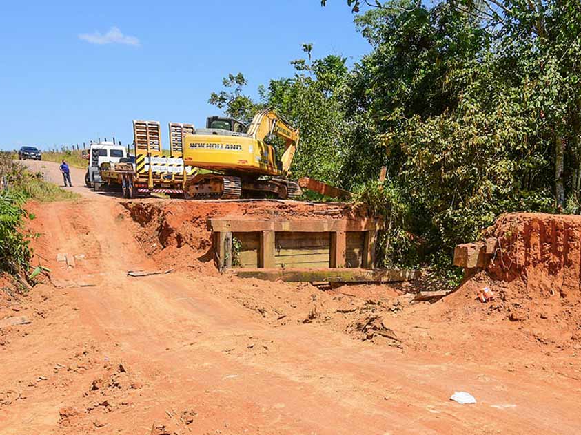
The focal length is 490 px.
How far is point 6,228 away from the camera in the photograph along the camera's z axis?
8273 mm

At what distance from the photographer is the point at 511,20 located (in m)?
11.1

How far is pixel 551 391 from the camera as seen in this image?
4.39 m

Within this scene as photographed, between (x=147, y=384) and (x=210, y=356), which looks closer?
(x=147, y=384)

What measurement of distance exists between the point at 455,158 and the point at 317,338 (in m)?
5.12

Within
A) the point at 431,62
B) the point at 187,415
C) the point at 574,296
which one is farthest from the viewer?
the point at 431,62

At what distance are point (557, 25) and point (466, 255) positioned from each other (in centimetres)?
642

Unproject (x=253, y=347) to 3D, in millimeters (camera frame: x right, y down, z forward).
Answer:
(-459, 1600, 5984)

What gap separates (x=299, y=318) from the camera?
25.2 feet

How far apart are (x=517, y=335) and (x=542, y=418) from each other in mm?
1893

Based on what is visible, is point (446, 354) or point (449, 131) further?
point (449, 131)

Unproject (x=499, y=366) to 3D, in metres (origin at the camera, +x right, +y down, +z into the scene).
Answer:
(2.19, 1.56, 5.07)

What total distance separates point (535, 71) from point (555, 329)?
247 inches

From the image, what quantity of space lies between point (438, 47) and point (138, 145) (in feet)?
41.2

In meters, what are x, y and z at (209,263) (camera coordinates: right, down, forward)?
(-1.70, 0.98, 10.25)

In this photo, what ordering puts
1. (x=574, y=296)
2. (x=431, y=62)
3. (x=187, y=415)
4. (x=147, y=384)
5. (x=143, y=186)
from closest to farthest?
(x=187, y=415) < (x=147, y=384) < (x=574, y=296) < (x=431, y=62) < (x=143, y=186)

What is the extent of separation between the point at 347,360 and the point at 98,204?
462 inches

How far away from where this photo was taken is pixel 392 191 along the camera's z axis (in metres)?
11.3

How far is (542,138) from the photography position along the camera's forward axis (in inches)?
408

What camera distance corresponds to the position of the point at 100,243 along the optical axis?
1229 cm

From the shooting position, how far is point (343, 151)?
53.9 feet

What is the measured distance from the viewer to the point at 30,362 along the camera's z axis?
5.92 m

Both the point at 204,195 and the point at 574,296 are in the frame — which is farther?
the point at 204,195
